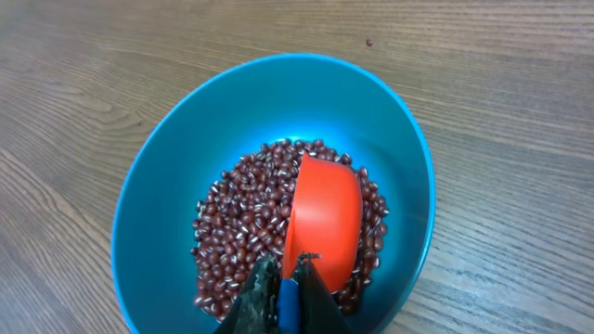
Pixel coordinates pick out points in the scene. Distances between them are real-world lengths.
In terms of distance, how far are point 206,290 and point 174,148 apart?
9.1 centimetres

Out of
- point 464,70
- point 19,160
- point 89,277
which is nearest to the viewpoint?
point 464,70

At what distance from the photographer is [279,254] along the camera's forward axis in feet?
0.57

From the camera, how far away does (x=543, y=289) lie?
17.7cm

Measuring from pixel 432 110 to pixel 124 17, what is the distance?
19.90 inches

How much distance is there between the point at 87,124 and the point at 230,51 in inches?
8.44

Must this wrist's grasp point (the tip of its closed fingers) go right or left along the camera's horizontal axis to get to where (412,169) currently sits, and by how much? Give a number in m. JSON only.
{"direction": "right", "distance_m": 0.056}

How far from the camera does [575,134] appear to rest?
0.21 metres

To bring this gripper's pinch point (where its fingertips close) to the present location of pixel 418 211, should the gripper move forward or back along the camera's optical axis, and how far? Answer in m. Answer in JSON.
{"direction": "forward", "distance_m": 0.040}

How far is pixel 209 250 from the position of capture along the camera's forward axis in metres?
0.19

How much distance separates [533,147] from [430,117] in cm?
7.3

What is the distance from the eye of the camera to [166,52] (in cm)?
41.0

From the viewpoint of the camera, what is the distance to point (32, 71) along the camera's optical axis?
20.11 inches

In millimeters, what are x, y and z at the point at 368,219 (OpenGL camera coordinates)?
(44, -32, -179)

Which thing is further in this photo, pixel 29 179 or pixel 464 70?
pixel 29 179

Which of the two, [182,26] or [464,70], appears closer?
[464,70]

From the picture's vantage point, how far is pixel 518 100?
230 millimetres

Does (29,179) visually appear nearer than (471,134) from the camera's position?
No

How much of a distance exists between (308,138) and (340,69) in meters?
0.07

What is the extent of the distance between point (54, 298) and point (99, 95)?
0.863 ft

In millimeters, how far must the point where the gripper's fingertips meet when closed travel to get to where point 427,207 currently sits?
60

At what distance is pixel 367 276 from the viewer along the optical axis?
0.17 metres

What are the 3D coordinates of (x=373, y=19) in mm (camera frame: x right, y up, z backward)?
(83, 155, -316)

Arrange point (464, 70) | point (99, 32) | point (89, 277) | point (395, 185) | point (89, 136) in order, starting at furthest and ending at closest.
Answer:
point (99, 32) > point (89, 136) > point (89, 277) > point (464, 70) > point (395, 185)

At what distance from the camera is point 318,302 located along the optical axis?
65 mm

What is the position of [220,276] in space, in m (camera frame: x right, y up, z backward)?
(-0.043, -0.065, -0.176)

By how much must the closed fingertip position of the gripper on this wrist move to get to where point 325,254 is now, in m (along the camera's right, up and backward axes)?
(0.012, 0.001, -0.021)
